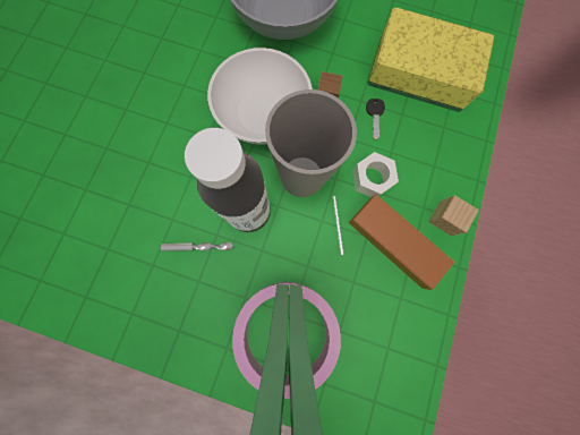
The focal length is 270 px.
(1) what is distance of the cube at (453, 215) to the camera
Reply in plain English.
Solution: In camera coordinates, the cube at (453, 215) has a depth of 10.3 inches.
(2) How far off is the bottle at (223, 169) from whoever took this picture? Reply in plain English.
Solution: From the lens, the bottle at (223, 169) is about 5.6 inches away.
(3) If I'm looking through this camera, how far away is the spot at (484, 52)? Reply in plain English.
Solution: From where the picture was taken, the spot at (484, 52) is about 11.2 inches away.
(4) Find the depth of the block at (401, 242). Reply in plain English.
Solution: Along the camera's viewing axis, the block at (401, 242) is 10.3 inches out.
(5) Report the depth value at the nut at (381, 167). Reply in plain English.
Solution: The estimated depth of the nut at (381, 167) from the camera is 11.3 inches.
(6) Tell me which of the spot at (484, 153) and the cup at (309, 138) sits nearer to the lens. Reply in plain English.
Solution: Comparing how far the spot at (484, 153) and the cup at (309, 138) are from the camera, the nearer is the cup at (309, 138).
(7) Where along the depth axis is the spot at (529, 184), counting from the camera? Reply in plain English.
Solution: In camera coordinates, the spot at (529, 184) has a depth of 47.1 inches.
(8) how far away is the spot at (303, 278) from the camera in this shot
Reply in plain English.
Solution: From the viewpoint of this photo, the spot at (303, 278) is 10.8 inches away.
